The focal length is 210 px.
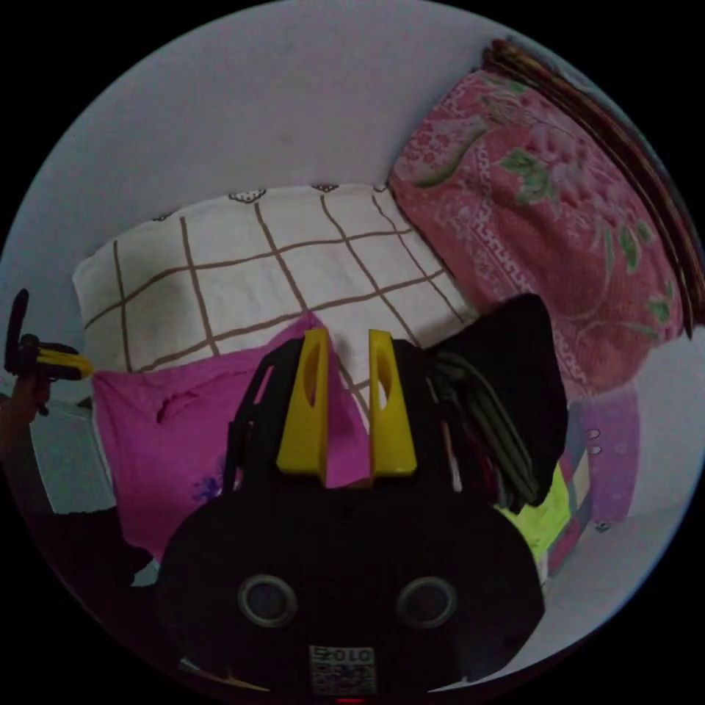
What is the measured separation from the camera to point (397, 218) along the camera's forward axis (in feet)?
2.323

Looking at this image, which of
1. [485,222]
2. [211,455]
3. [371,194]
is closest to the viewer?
[211,455]

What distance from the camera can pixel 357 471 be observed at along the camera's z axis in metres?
0.410

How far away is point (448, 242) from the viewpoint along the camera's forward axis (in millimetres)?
581

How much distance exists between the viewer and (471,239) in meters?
0.508

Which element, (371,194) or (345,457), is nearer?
(345,457)

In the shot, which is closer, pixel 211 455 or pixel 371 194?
pixel 211 455

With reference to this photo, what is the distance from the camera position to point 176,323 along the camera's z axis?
0.369 metres

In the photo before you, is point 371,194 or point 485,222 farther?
point 371,194

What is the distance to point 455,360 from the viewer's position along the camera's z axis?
12.55 inches

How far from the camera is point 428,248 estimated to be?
69.4 cm

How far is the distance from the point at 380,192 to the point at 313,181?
295 millimetres

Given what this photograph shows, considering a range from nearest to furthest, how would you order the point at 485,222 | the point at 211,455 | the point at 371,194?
the point at 211,455
the point at 485,222
the point at 371,194

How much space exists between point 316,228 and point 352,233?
12.2 cm

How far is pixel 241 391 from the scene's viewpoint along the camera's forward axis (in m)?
0.384

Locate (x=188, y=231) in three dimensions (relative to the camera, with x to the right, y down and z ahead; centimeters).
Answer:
(-47.7, -37.6, 40.7)

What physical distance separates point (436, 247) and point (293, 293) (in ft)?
1.766

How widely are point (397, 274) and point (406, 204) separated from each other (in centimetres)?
33.0

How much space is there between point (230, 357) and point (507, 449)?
55.3cm

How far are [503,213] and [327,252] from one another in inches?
21.24

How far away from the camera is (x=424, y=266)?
0.687 meters

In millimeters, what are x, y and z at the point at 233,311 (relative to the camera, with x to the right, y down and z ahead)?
(-283, -119, 427)

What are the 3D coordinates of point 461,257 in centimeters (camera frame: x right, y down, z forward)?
(35.0, -34.1, 56.6)
